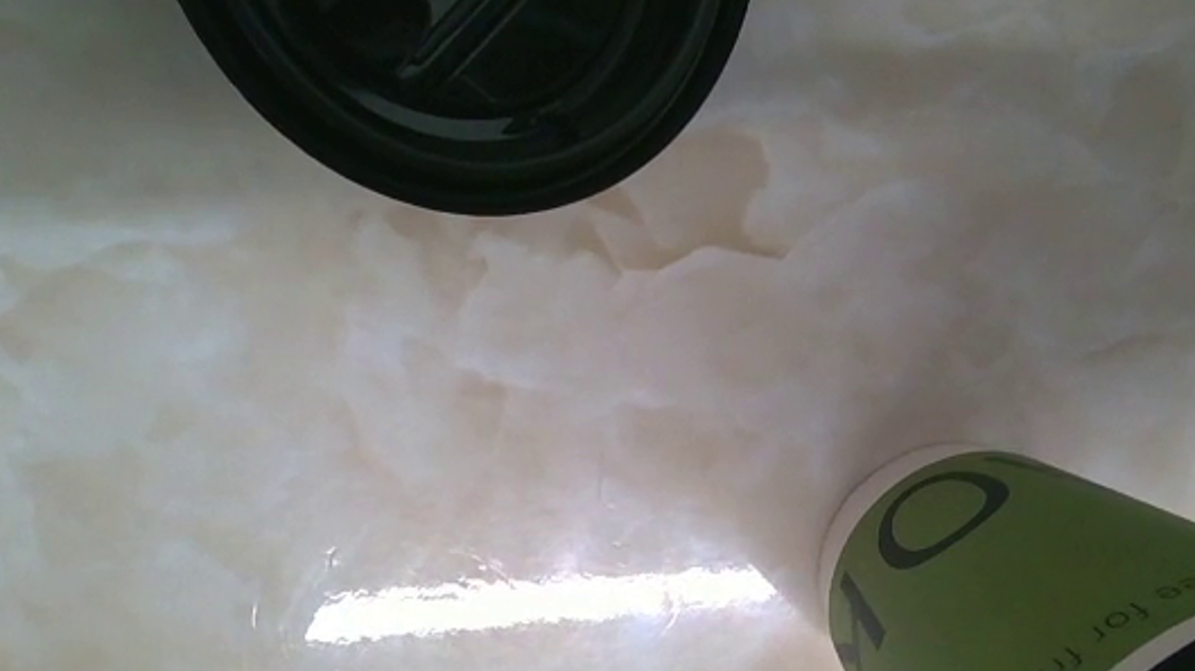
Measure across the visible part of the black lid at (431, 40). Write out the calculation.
Physical size ≈ 8.1 cm
Opposite edges: (202, 40), (735, 40)
Size in the image = 735 - 202 = 533 px
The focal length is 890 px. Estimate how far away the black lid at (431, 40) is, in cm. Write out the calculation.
Distance = focal length * physical size / size in the image = 890 * 8.1 / 533 = 13.5 cm
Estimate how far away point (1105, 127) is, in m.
0.193
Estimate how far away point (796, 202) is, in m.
0.185
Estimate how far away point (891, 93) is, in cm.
18.2
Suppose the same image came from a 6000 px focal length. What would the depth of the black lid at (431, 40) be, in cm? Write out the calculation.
Distance = focal length * physical size / size in the image = 6000 * 8.1 / 533 = 91.2 cm
